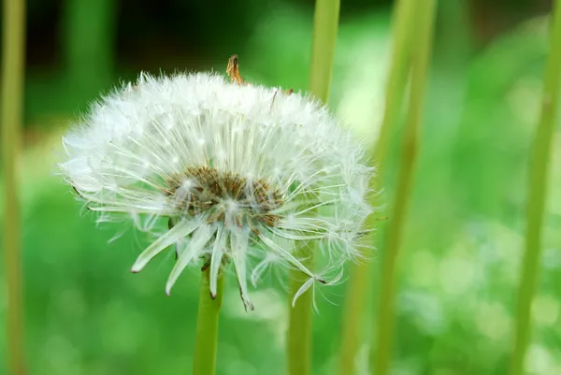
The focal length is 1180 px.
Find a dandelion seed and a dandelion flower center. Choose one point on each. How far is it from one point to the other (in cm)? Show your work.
Dandelion seed: at (222, 173), depth ≈ 15.7 cm
Dandelion flower center: at (223, 197), depth ≈ 15.5 cm
Difference across the image ≈ 0.3 cm
Depth difference = 15.7 − 15.5 = 0.2 cm
Total distance = √(difference across the image² + depth difference²) = √(0.3² + 0.2²) = 0.4 cm
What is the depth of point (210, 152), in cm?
15.7
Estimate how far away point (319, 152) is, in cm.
15.8
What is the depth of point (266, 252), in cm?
15.2
